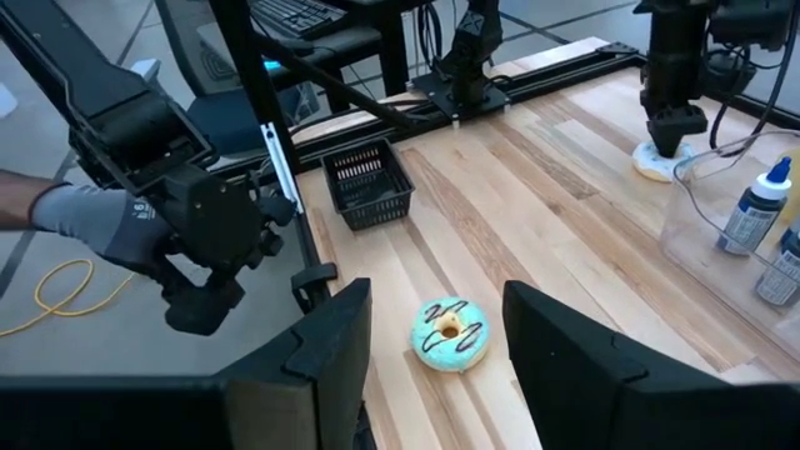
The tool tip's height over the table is 31 cm.
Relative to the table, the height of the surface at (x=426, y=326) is 3 cm.
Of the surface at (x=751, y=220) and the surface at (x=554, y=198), the surface at (x=751, y=220) is higher.
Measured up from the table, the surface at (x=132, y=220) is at 23 cm.
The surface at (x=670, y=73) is 14 cm above the table.
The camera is 40 cm above the table.
